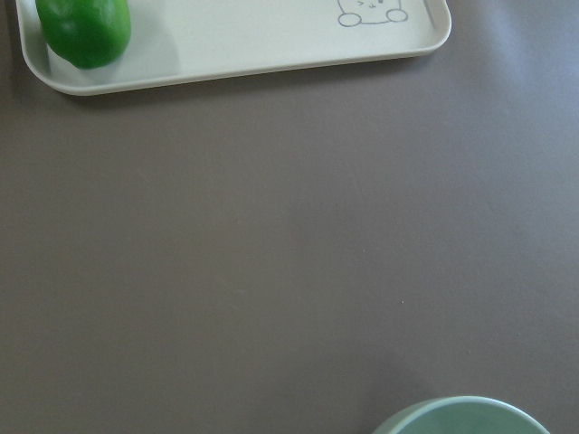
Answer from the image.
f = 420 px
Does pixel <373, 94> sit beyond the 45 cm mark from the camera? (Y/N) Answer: N
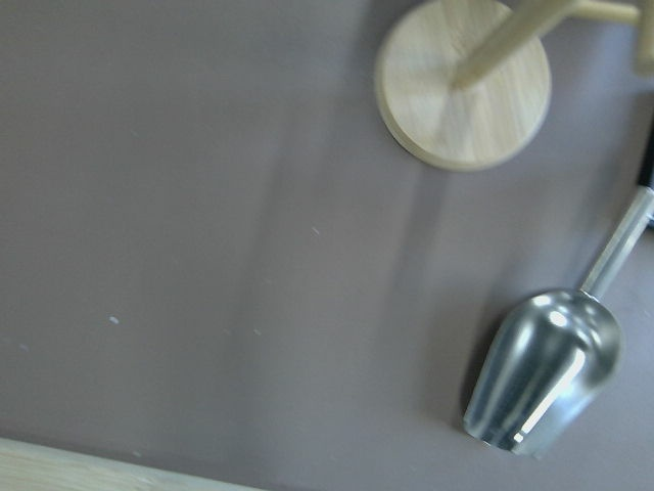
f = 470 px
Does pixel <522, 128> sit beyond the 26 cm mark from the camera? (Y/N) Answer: Y
